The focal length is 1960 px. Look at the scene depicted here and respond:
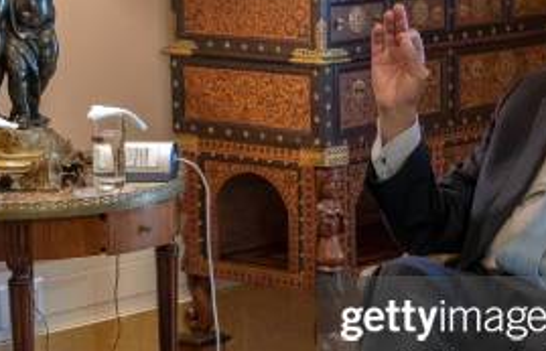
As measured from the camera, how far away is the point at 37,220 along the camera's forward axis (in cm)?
390

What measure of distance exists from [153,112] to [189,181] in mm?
202

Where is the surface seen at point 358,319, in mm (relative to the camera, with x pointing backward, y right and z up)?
(-3428, 149, -252)

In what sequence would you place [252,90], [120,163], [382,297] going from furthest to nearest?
[252,90], [120,163], [382,297]

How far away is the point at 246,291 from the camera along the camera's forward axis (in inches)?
210

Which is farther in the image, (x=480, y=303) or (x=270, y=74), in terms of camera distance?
(x=270, y=74)

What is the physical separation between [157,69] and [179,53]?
3.3 inches

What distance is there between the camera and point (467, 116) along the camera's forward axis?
16.9 feet

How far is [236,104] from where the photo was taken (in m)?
4.91

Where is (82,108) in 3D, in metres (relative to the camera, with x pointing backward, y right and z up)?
(-4.89, -0.48, 0.17)

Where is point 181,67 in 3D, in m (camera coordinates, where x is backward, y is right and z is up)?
(-5.02, -0.23, 0.28)

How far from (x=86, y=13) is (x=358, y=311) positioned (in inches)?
66.1

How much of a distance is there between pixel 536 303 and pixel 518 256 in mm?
99

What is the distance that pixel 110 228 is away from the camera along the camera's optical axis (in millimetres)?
3951

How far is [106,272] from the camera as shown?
16.4 feet

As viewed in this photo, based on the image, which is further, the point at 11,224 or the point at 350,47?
the point at 350,47

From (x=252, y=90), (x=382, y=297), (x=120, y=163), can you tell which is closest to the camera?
(x=382, y=297)

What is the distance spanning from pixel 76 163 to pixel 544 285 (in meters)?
1.16

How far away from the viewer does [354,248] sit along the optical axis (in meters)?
4.93

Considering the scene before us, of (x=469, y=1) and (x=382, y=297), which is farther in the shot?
(x=469, y=1)

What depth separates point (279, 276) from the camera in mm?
4938

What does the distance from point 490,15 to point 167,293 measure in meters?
1.35

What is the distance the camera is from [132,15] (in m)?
4.97
